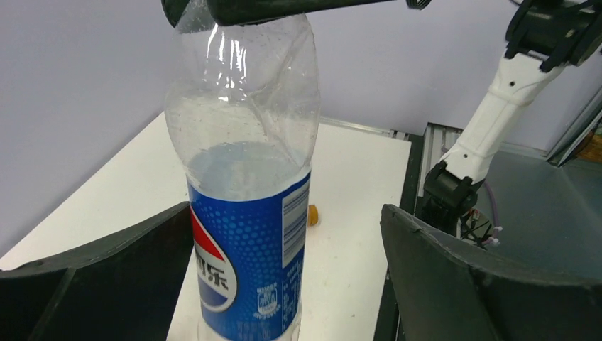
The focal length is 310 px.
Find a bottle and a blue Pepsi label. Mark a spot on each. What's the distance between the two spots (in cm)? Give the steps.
Bottle: at (243, 99), depth ≈ 9.9 cm
Blue Pepsi label: at (249, 232), depth ≈ 11.4 cm
Difference across the image ≈ 4.6 cm
Depth difference = 11.4 - 9.9 = 1.5 cm
Total distance = √(difference across the image² + depth difference²) = √(4.6² + 1.5²) = 4.8 cm
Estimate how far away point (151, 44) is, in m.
0.805
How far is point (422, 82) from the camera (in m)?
0.737
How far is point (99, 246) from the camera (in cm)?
8.9
